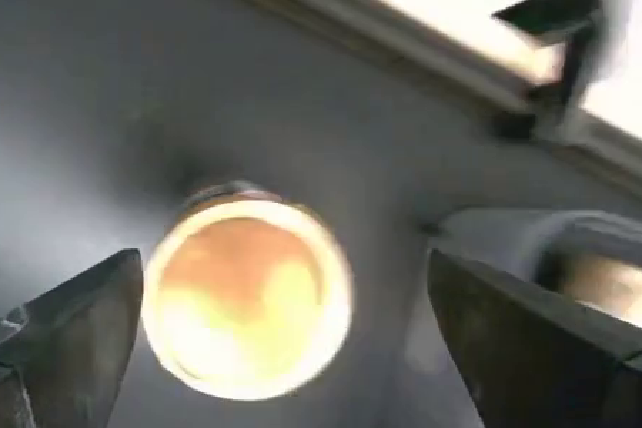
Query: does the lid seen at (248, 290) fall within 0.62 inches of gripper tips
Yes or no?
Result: No.
